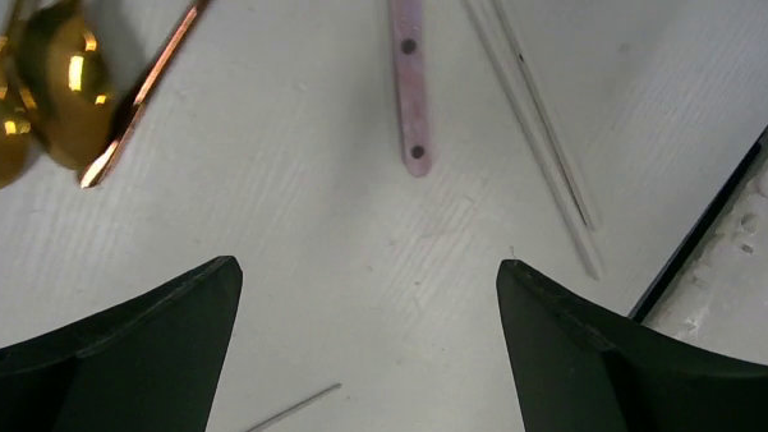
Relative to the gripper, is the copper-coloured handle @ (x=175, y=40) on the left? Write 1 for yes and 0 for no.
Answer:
1
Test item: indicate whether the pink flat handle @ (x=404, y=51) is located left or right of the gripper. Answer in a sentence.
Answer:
The side of the gripper that the pink flat handle @ (x=404, y=51) is on is the right.
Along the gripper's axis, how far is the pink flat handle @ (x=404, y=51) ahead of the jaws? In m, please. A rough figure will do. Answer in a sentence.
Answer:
Ignoring sideways offset, the pink flat handle @ (x=404, y=51) is ahead of the fingertips along the tool axis by 0.11 metres.
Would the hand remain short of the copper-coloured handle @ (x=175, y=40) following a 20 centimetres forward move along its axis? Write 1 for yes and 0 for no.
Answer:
0
